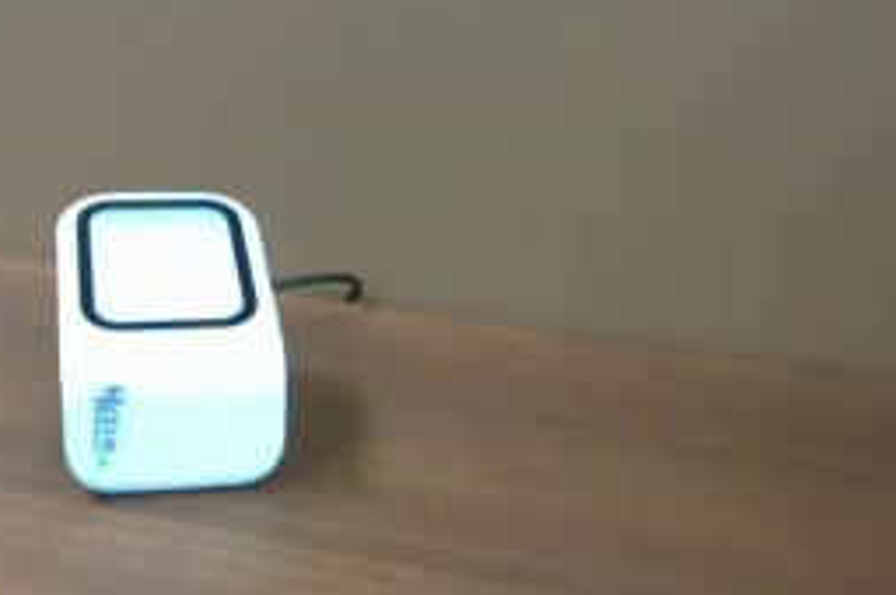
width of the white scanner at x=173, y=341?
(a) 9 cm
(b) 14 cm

a

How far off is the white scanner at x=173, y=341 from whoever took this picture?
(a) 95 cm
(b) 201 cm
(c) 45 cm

c

